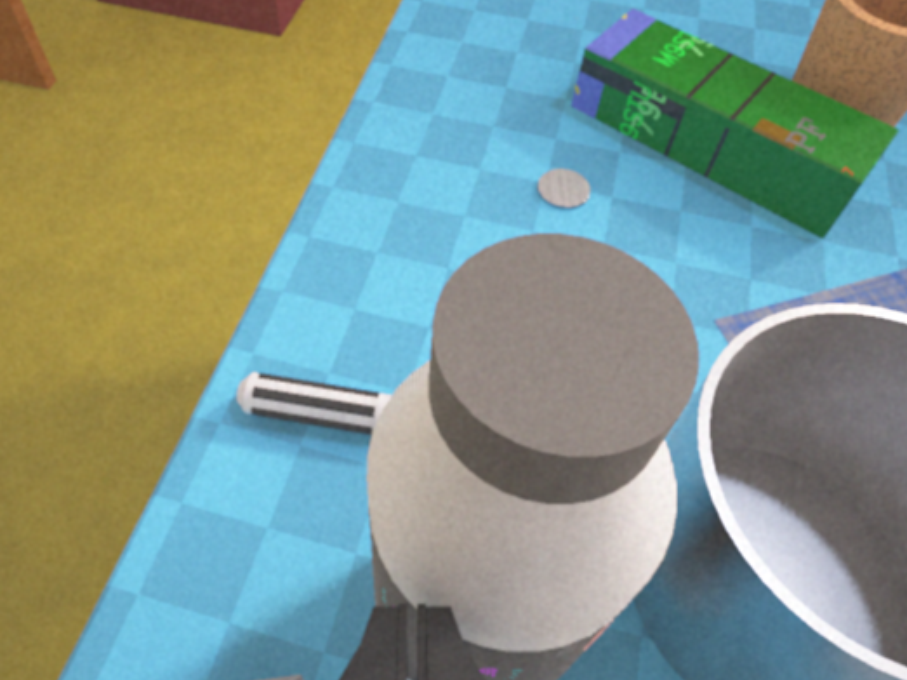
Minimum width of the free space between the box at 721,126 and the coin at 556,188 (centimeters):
3
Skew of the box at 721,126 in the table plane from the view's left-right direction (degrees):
39
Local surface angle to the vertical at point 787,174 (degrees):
0
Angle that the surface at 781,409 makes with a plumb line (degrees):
3
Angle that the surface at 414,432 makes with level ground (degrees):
67
